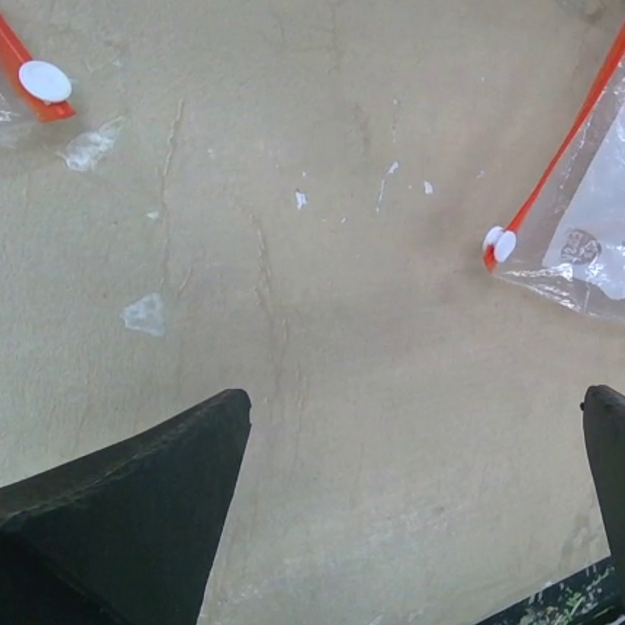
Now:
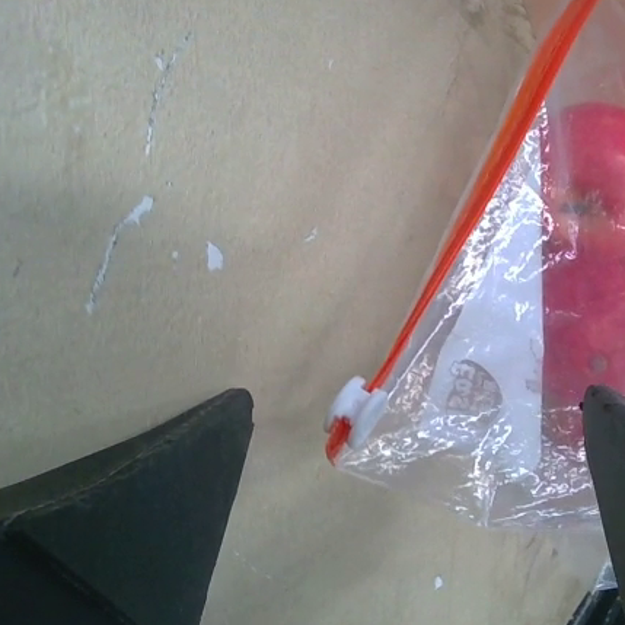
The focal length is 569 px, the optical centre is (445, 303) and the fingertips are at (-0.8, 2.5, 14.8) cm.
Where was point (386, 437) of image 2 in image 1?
[521, 263]
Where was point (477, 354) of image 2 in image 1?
[583, 225]
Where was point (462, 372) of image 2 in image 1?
[574, 235]
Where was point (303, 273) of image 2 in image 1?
[476, 194]
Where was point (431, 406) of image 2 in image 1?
[552, 251]
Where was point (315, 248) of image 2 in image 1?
[483, 181]
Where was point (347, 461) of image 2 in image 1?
[498, 272]
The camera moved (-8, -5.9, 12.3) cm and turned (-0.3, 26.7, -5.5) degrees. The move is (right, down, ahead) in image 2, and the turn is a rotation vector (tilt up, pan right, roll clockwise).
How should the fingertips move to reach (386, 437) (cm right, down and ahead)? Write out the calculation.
Same point in image 1: (521, 263)
Lens distortion: small
Without the rotation = (521, 263) rotated by (0.3, -26.7, 5.5) degrees = (252, 252)
Disparity in y = 252 - 437 = -185 px
Pixels from centre = 252 - 303 = -51 px
Depth = (focal length × move down - pixels from centre × move ahead) / disparity = (569 × (-5.9) - (-51) × 12.3) / (-185) = (-3357.1 - (-627.3)) / (-185) = -2729.8 / (-185) = 14.8 cm
Right of the camera = (x - centre x) × depth / focal length = (386 - 445) × 14.8 / 569 = -1.5 cm
Down from the camera = (y - centre y) × depth / focal length = (437 - 303) × 14.8 / 569 = 3.5 cm
Offset = (right, down, depth) - fingertips = (-1.5, 3.5, 14.8) - (-0.8, 2.5, 14.8) = (-0.7, 1.0, 0.0) cm
Is that point where the fingertips would close? yes
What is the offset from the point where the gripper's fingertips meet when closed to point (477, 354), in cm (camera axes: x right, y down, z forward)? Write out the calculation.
Same point in image 1: (583, 225)
Lens distortion: small
Without the rotation = (583, 225) rotated by (0.3, -26.7, 5.5) degrees = (320, 223)
Disparity in x = 320 - 477 = -157 px
Pixels from centre = 320 - 445 = -125 px
Depth = (focal length × move right - pixels from centre × move ahead) / disparity = (569 × (-8) - (-125) × 12.3) / (-157) = (-4552 - (-1537.5)) / (-157) = -3014.5 / (-157) = 19.2 cm
Right of the camera = (x - centre x) × depth / focal length = (477 - 445) × 19.2 / 569 = 1.1 cm
Down from the camera = (y - centre y) × depth / focal length = (354 - 303) × 19.2 / 569 = 1.7 cm
Offset = (right, down, depth) - fingertips = (1.1, 1.7, 19.2) - (-0.8, 2.5, 14.8) = (1.9, -0.8, 4.4) cm
Is that point where the fingertips would close? no
